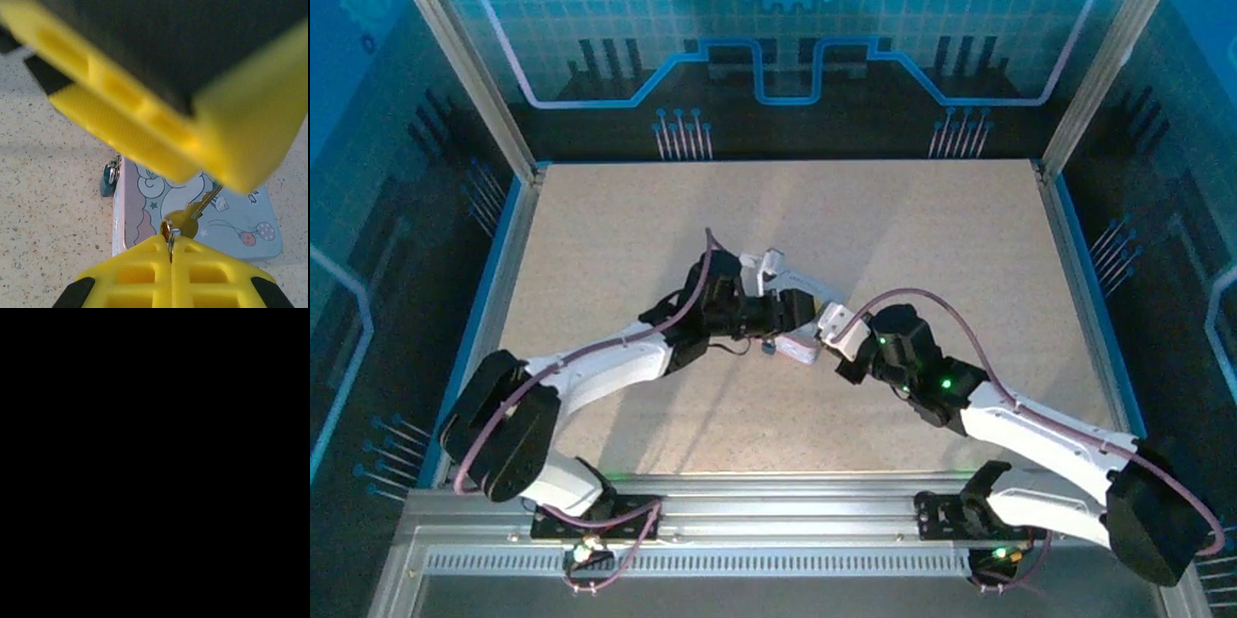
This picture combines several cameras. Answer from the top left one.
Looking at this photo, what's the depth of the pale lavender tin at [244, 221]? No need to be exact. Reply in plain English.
Around 196 mm.
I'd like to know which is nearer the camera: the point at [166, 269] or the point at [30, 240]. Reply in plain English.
The point at [166, 269] is closer.
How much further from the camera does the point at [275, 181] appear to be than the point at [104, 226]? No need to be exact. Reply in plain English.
It's 94 mm farther away.
